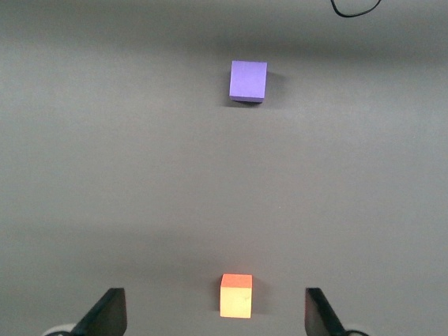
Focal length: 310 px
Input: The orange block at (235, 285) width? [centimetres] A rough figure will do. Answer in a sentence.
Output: The breadth of the orange block at (235, 285) is about 6 cm.
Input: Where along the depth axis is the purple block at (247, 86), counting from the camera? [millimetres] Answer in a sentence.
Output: The estimated depth of the purple block at (247, 86) from the camera is 529 mm.
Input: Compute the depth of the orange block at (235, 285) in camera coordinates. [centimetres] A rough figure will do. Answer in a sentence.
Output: In camera coordinates, the orange block at (235, 285) has a depth of 59 cm.
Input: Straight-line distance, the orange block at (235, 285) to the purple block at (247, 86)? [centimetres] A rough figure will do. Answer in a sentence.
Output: The straight-line distance between the orange block at (235, 285) and the purple block at (247, 86) is 37 cm.
